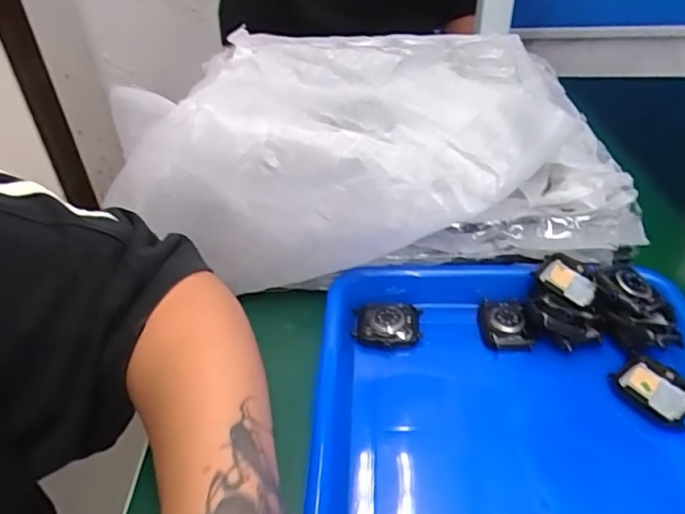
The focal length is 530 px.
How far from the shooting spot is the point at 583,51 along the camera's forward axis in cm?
125.1

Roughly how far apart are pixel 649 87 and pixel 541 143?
1.935 feet

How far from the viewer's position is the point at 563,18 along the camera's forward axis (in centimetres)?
144.5

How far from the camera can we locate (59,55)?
4.842ft

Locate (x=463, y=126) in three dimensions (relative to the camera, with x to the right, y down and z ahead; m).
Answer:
(0.083, -0.090, 0.358)

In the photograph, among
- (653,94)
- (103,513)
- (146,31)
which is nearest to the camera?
(653,94)

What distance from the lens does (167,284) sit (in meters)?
0.301

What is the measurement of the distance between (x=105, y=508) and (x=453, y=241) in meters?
0.912

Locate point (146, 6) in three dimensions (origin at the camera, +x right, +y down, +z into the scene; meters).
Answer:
(-0.505, -0.649, 1.379)

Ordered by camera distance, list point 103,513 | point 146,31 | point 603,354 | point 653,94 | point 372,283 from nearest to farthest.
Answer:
point 603,354, point 372,283, point 653,94, point 103,513, point 146,31

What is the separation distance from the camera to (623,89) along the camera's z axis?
2.563 ft

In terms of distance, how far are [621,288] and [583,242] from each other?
0.043m

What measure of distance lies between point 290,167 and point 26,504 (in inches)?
9.83

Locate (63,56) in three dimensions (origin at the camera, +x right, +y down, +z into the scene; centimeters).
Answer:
(-76.3, -55.0, 148.3)

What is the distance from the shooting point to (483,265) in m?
0.391

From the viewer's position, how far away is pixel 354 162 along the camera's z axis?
349mm

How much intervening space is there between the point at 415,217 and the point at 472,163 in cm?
5.1

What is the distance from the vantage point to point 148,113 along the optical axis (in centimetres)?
36.0

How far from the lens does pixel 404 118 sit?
0.362m

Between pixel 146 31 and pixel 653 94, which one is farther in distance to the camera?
pixel 146 31

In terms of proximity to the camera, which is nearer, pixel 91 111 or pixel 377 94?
pixel 377 94

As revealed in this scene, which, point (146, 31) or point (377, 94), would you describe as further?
point (146, 31)

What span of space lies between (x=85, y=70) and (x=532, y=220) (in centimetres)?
147.5
